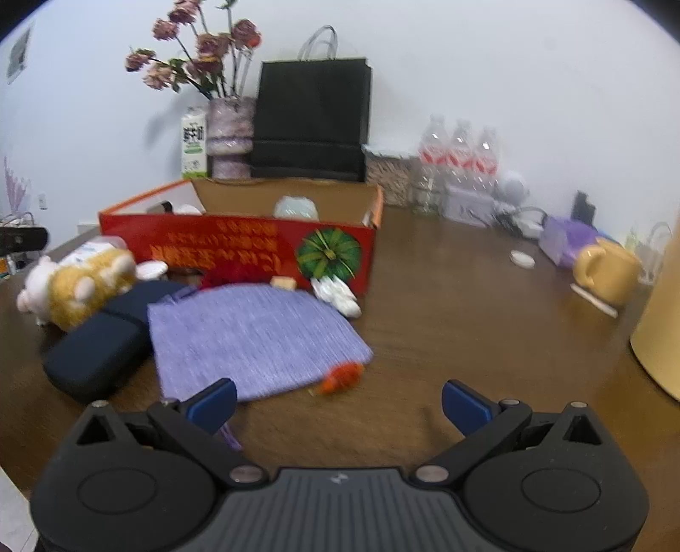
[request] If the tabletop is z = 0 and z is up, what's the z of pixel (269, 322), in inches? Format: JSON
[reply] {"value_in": 0.9}
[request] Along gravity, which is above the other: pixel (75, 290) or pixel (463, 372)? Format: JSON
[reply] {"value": "pixel (75, 290)"}
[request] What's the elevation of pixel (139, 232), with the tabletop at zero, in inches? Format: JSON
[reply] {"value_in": 2.0}
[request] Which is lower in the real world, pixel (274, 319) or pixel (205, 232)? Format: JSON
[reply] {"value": "pixel (274, 319)"}
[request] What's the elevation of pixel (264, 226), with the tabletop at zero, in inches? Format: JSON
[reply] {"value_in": 2.5}
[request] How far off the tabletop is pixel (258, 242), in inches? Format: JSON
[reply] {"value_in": 1.9}
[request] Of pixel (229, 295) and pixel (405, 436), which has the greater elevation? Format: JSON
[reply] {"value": "pixel (229, 295)"}
